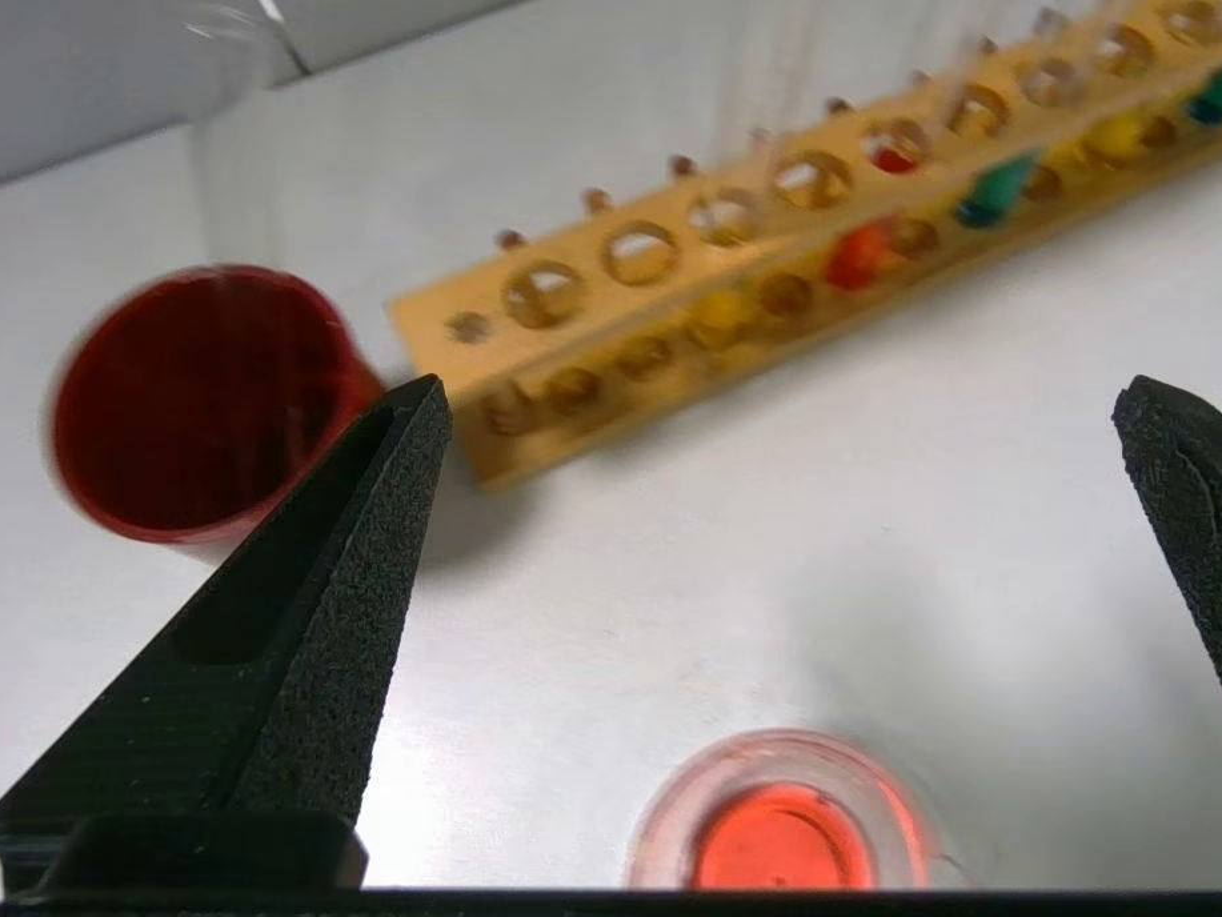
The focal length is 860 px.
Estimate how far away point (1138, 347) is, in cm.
34.0
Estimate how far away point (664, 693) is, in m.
0.290
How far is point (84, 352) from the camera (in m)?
0.234
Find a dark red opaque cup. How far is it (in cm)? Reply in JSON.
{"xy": [203, 404], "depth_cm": 27.5}
